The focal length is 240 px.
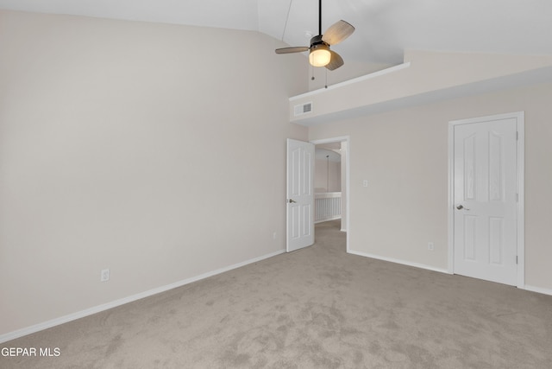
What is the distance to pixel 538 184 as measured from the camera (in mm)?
2887

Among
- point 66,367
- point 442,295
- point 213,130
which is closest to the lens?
point 66,367

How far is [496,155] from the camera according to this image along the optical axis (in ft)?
10.3

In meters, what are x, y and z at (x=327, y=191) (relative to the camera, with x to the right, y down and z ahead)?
(1.98, 0.27, 9.30)

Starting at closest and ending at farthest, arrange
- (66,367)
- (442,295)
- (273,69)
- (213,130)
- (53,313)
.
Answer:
(66,367) < (53,313) < (442,295) < (213,130) < (273,69)

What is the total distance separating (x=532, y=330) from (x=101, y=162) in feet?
14.2

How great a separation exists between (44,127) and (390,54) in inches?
175

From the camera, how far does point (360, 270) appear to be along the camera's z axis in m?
3.59

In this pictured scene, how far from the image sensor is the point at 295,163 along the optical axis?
4.62 metres

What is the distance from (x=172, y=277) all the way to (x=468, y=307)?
132 inches

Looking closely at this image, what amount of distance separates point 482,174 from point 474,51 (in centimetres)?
155

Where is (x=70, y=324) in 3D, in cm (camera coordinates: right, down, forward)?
(-193, 131, 227)

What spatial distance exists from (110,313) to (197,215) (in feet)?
4.44

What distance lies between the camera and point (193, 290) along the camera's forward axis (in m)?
2.94

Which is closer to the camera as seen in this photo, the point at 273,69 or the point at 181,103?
the point at 181,103

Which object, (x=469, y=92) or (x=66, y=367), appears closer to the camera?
(x=66, y=367)

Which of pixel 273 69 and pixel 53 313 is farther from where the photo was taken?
pixel 273 69

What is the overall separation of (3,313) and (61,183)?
1147mm

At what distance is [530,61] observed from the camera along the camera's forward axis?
248cm

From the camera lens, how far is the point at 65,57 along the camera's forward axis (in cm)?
229

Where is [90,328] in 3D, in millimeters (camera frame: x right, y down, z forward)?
(-1685, 1306, 2188)

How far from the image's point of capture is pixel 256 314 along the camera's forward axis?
2.39 meters

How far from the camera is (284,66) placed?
455 centimetres
